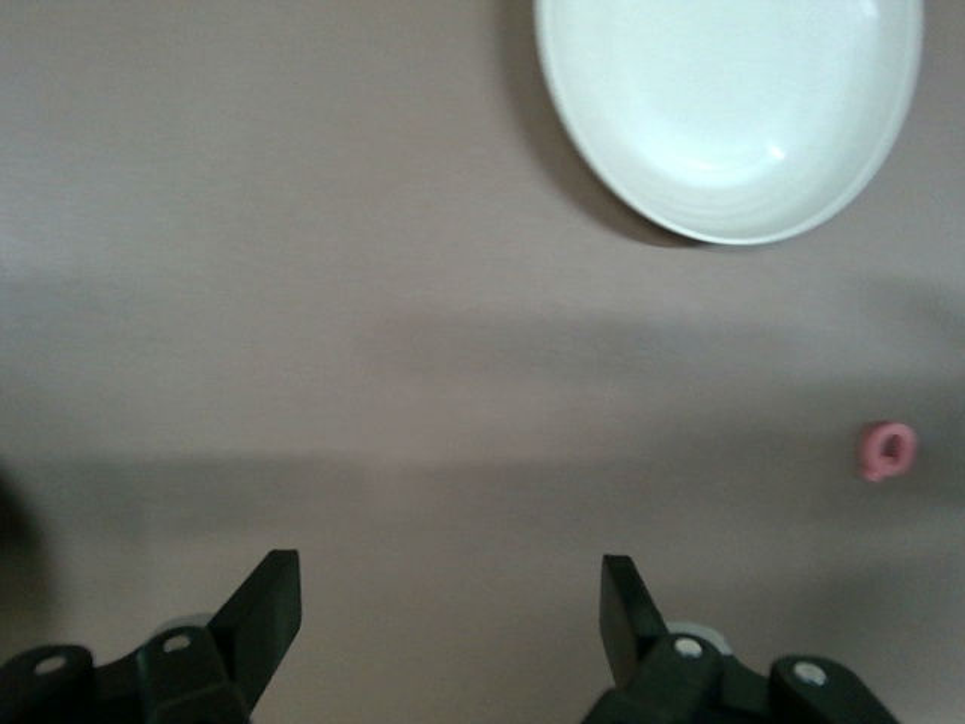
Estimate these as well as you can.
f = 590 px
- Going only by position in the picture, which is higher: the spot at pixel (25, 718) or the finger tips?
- The finger tips
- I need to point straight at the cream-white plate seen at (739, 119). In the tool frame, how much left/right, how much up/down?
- Right 13.9 centimeters and up 17.7 centimeters
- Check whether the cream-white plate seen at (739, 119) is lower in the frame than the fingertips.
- No
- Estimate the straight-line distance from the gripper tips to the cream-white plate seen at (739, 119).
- Approx. 27.0 centimeters
